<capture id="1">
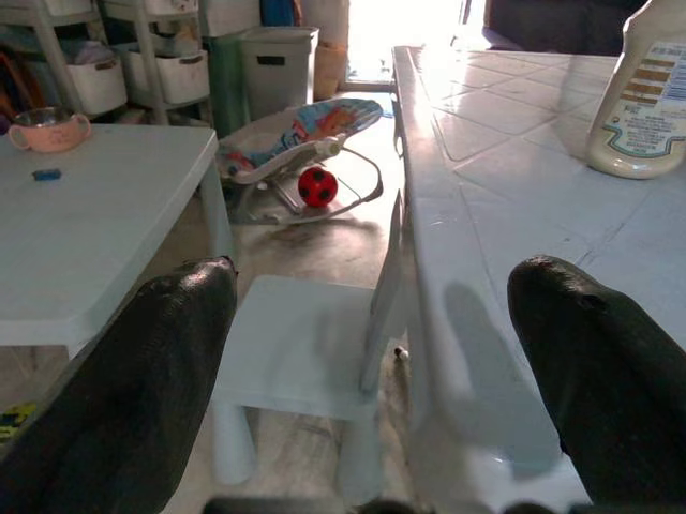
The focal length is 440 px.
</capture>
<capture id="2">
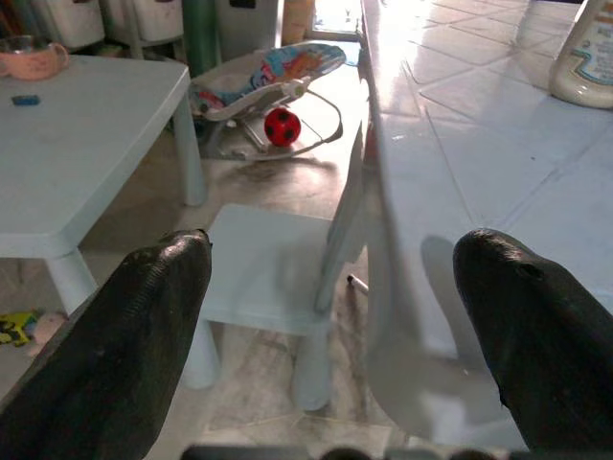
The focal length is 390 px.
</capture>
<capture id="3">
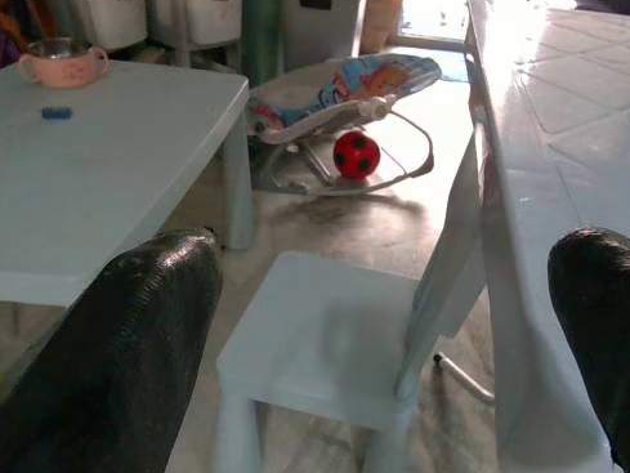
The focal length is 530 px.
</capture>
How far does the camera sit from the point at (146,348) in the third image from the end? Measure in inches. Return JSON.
{"answer_in": 2.5}
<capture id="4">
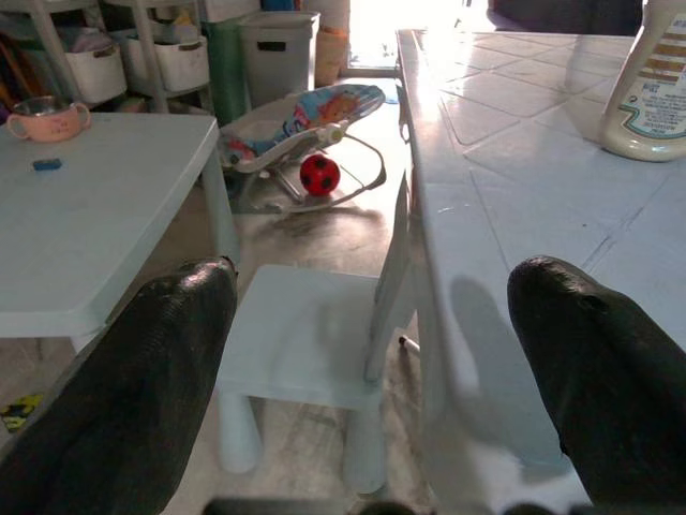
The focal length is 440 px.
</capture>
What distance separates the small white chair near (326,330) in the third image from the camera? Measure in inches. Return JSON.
{"answer_in": 30.8}
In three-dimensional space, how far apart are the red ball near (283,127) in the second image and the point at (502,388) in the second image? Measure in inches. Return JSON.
{"answer_in": 55.0}
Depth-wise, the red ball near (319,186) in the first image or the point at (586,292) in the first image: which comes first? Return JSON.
{"answer": "point at (586,292) in the first image"}
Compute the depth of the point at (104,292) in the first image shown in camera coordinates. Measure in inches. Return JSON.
{"answer_in": 23.0}
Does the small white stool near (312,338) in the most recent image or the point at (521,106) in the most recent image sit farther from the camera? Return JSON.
{"answer": "small white stool near (312,338) in the most recent image"}
